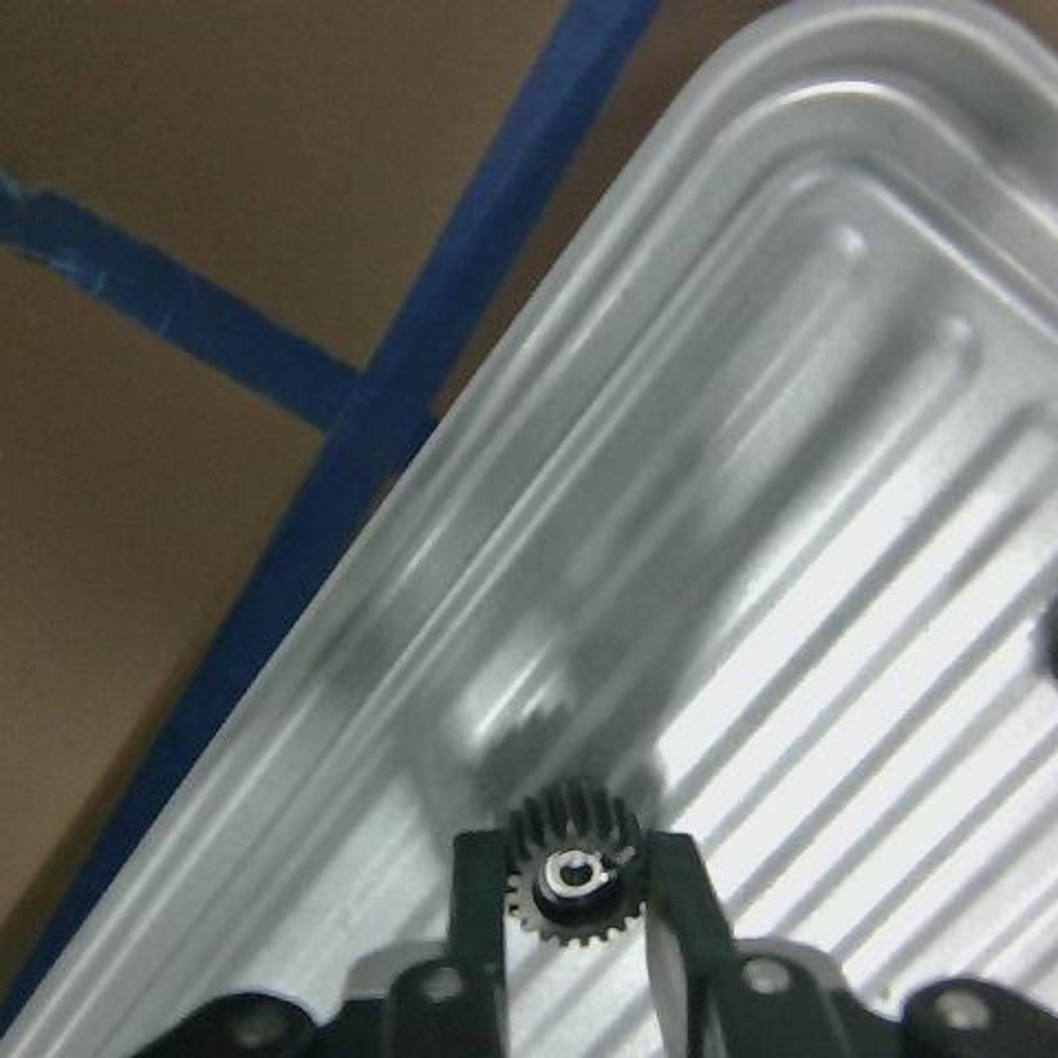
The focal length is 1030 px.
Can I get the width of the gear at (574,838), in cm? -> roughly 1.9 cm
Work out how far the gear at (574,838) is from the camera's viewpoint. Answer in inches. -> roughly 5.7 in
